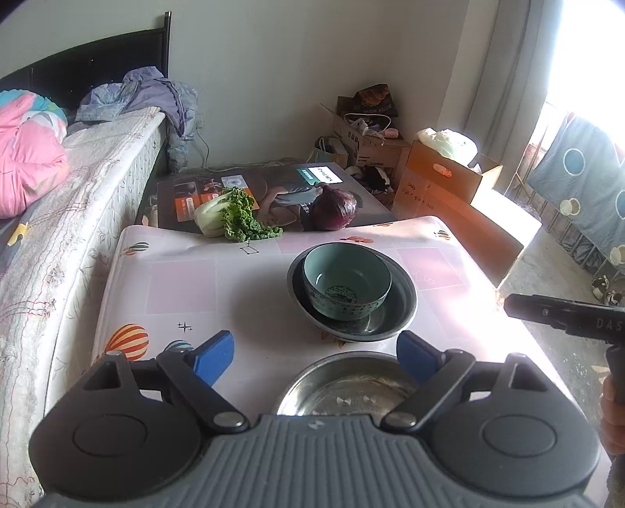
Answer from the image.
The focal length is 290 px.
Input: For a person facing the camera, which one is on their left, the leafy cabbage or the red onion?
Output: the red onion
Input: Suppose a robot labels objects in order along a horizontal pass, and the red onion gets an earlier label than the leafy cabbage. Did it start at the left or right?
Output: right
